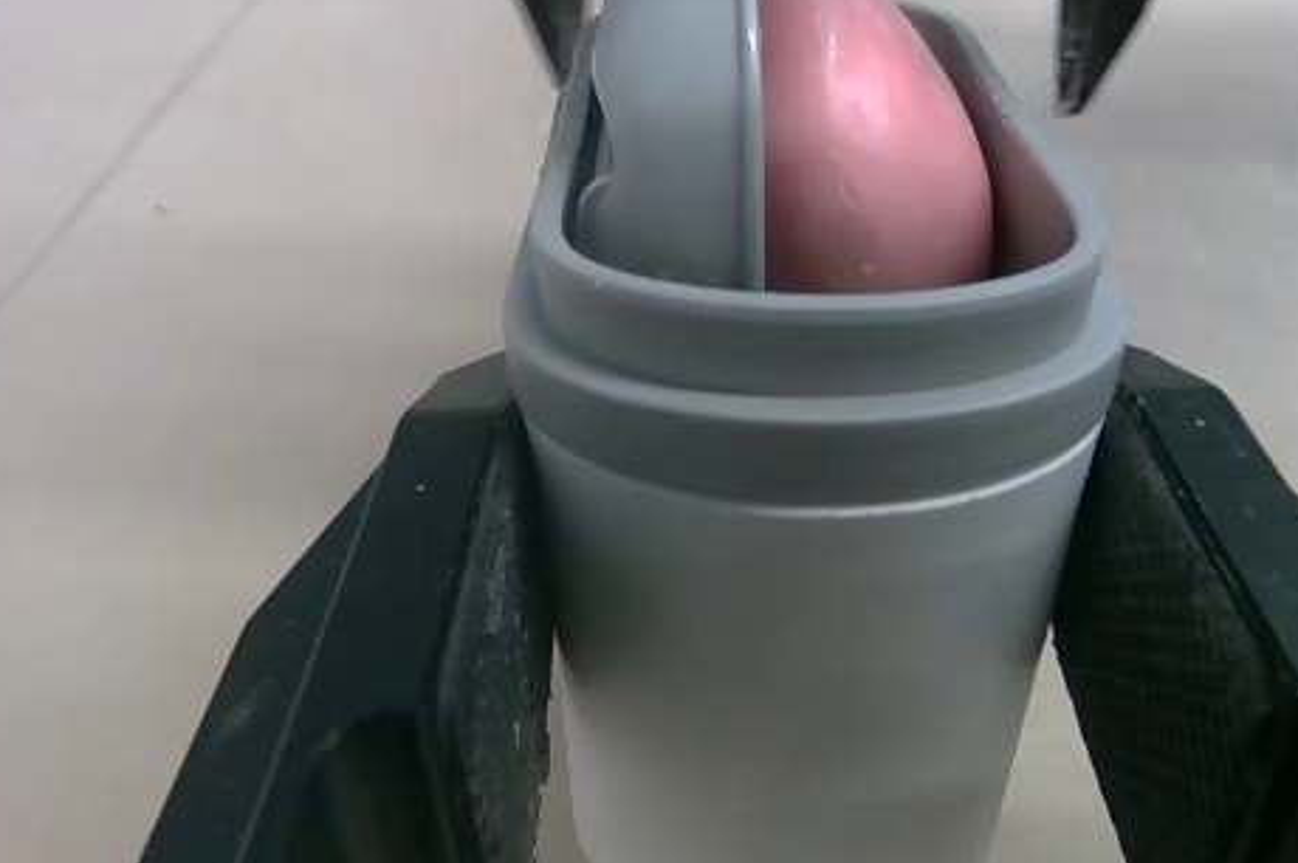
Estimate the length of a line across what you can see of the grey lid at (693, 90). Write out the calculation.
Physical size ≈ 1.1 cm
Edges: (596, 90), (760, 90)
Apparent size = 760 − 596 = 164 px
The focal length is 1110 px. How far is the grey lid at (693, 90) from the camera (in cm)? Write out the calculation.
Distance from the camera = focal length × physical size ÷ apparent size = 1110 × 1.1 ÷ 164 = 7.4 cm
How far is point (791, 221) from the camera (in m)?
0.075
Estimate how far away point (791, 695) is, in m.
0.075
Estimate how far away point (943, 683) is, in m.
0.077
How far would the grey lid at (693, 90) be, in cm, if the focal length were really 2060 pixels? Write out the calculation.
Distance from the camera = focal length × physical size ÷ apparent size = 2060 × 1.1 ÷ 164 = 13.8 cm
